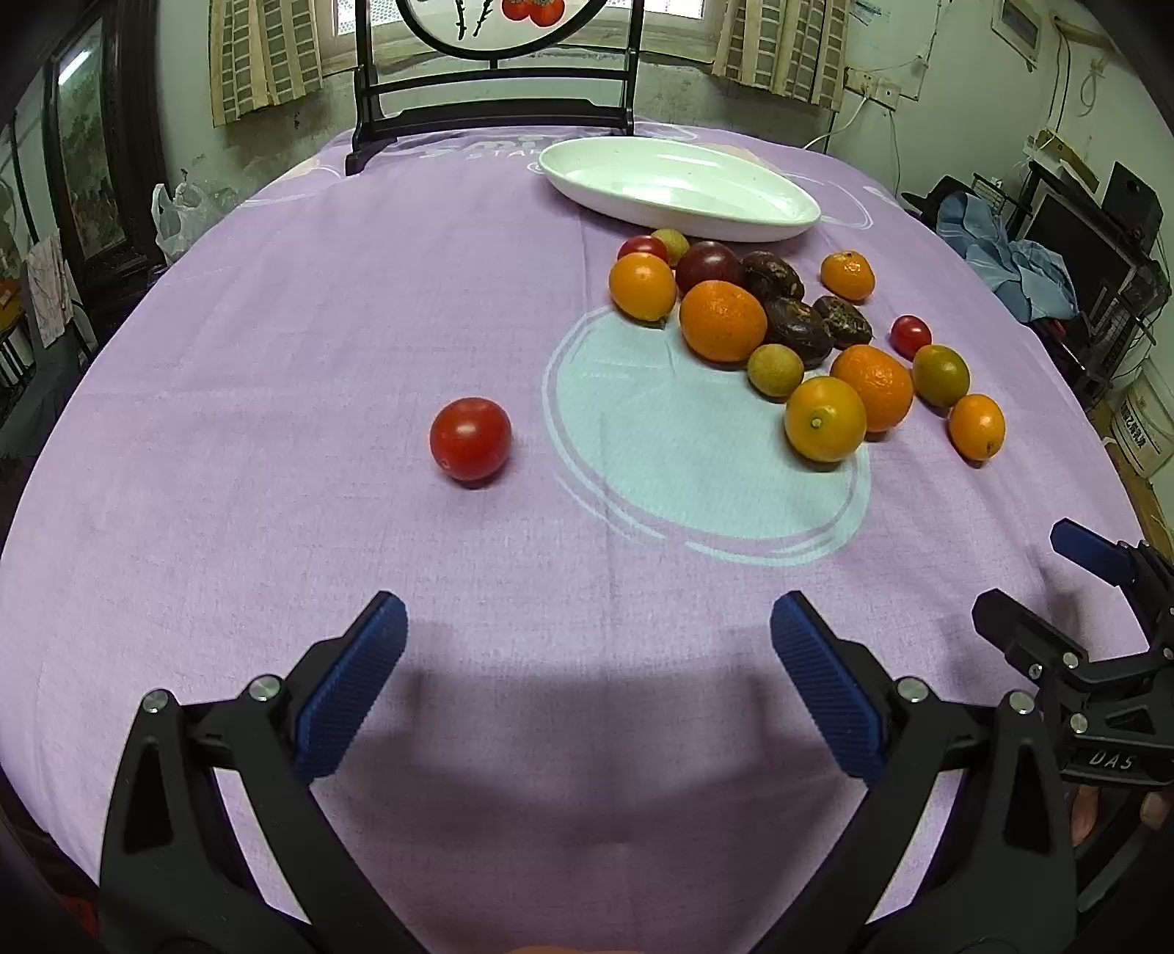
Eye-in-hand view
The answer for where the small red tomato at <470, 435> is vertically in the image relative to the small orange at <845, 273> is down.
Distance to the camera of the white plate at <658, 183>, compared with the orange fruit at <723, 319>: farther.
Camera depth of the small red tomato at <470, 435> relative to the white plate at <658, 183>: closer.
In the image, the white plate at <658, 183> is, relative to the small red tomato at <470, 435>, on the right.
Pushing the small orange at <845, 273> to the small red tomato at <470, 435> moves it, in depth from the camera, closer
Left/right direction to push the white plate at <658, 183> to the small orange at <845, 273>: right.
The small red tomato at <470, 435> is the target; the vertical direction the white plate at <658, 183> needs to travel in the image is down.
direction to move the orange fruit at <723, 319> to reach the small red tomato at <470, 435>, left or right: left
